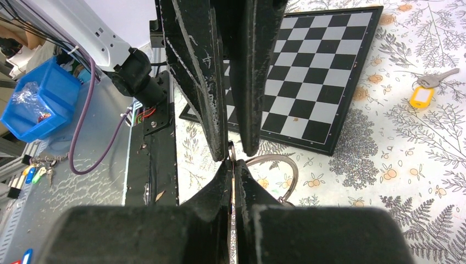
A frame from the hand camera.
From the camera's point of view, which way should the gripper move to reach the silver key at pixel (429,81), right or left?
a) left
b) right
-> b)
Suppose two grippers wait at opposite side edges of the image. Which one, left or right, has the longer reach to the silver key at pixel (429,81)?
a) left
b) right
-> a)
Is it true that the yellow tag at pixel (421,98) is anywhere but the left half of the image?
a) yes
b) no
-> a)
